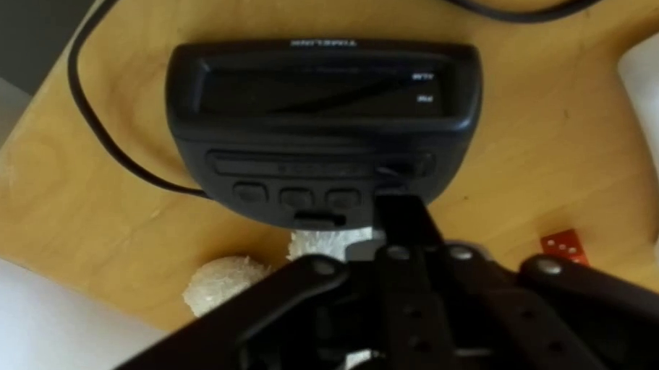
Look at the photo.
The camera is separated from the black alarm clock radio located at (300, 137) by 6.2 in.
From the viewpoint of this photo, the spot at pixel (50, 45) is 12.3 in away.
The spot at pixel (97, 105) sits deeper in the scene than the spot at pixel (421, 105), by 1.8 in.
From where the picture was taken, the spot at pixel (322, 64) is about 6.3 in away.
From the spot at pixel (97, 105) to the spot at pixel (22, 355) it is 8.1 in.
In the real scene, the spot at pixel (322, 64) and the spot at pixel (182, 1) are separated by 2.1 in, point to point.
The scene depth at the spot at pixel (182, 1) is 6.7 in.
